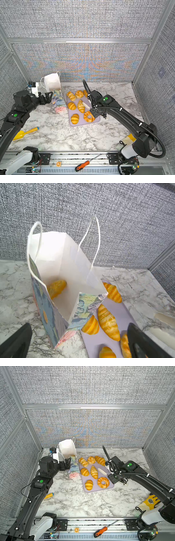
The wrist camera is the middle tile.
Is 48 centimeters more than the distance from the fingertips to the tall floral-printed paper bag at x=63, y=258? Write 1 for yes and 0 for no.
1
